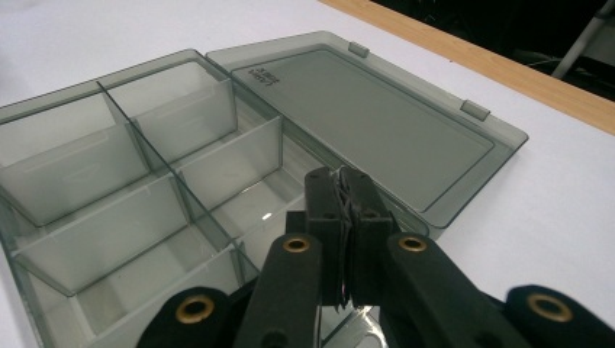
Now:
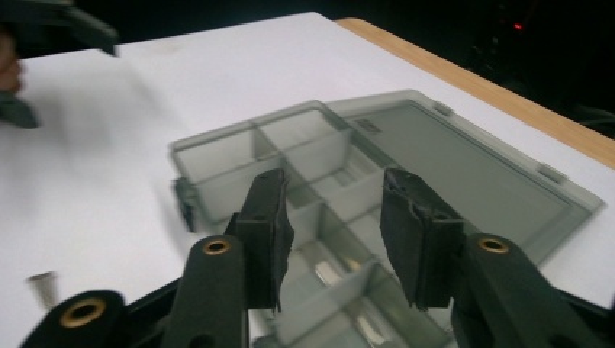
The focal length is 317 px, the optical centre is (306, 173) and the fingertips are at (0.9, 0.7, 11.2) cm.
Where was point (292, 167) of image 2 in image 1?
[143, 136]
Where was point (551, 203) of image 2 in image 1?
[474, 144]
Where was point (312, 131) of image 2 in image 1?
[185, 88]
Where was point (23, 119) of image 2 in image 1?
out of view
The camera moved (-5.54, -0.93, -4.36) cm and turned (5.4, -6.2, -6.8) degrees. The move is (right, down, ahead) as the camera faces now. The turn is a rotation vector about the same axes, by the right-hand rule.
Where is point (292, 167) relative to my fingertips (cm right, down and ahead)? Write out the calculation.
Match in image 1: (143, 136)
Lens distortion: small
Without the rotation = (143, 136) rotated by (-5.4, 6.2, 6.8) degrees = (189, 151)
Shift in x = 189 - 292 = -103 px
Pixels from centre = 189 - 306 = -117 px
Depth = (focal length * move right - pixels from centre * move ahead) / shift = (317 * (-5.54) - (-117) * (-4.36)) / (-103) = (-1756.18 - 510.12) / (-103) = -2266.3 / (-103) = 22.0 cm
Right of the camera = (x - centre x) * depth / focal length = (292 - 306) * 22.0 / 317 = -1.0 cm
Down from the camera = (y - centre y) * depth / focal length = (167 - 173) * 22.0 / 317 = -0.4 cm
Offset = (right, down, depth) - fingertips = (-1.0, -0.4, 22.0) - (0.9, 0.7, 11.2) = (-1.9, -1.1, 10.8) cm
Between the fingers? no
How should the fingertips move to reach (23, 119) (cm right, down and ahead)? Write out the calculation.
Match in image 1: out of view, so can't triangulate
Estimated depth: about 20.6 cm
Right of the camera: about -18.6 cm
Down from the camera: about -3.6 cm
Offset = (right, down, depth) - fingertips = (-18.6, -3.6, 20.6) - (0.9, 0.7, 11.2) = (-19.5, -4.3, 9.4) cm
Between the fingers? no
